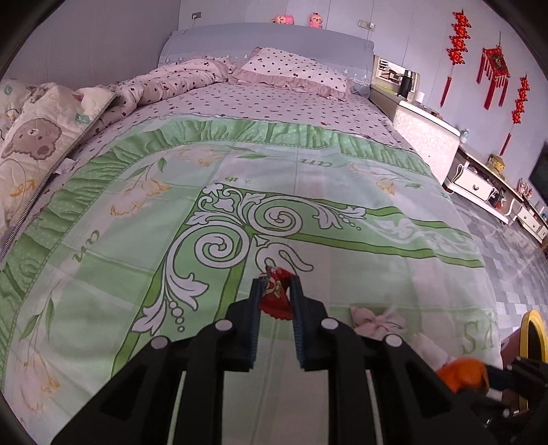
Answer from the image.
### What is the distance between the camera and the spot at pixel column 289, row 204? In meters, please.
0.318 meters.

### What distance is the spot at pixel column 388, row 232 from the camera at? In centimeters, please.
29.1 centimeters.

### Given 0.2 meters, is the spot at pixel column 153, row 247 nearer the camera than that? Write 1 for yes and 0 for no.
0

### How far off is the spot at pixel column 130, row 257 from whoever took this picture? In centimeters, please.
22.2 centimeters.

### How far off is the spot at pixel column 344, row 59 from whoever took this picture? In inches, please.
46.9 inches.

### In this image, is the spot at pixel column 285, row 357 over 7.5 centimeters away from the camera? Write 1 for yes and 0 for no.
1

